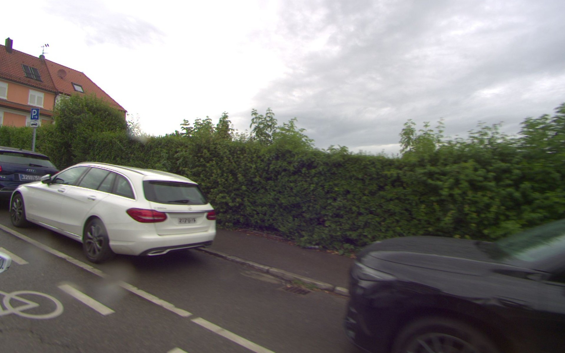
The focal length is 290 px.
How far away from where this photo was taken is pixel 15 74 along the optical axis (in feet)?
111

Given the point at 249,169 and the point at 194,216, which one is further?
the point at 249,169

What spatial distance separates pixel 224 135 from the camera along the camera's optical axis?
30.5ft

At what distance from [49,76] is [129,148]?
38.6 meters

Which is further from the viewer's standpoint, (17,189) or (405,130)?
(405,130)

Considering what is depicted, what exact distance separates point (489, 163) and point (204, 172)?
6636 mm

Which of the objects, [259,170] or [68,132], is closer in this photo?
[259,170]

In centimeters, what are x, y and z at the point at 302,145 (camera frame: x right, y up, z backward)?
(45, 90, -704)

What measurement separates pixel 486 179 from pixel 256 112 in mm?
5910

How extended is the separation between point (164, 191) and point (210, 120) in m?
6.64

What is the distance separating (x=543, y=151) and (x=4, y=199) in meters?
11.4

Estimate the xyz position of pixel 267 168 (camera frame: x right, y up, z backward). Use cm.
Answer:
(-43, 41, -763)

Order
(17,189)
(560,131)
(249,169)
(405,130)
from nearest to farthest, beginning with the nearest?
(560,131)
(17,189)
(249,169)
(405,130)

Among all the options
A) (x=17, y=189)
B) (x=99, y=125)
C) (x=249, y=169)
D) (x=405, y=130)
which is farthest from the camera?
(x=99, y=125)

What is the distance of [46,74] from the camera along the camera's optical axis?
122 feet

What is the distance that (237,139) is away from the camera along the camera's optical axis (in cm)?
890

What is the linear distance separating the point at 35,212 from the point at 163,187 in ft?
9.22

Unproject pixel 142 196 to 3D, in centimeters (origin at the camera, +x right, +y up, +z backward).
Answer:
(-205, -17, -422)

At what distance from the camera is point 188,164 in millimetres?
8832

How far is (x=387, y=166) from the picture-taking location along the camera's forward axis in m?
6.22

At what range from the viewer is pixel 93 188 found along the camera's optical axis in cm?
478

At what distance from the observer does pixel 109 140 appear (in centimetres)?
1087

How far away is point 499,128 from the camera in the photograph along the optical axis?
5.26 metres
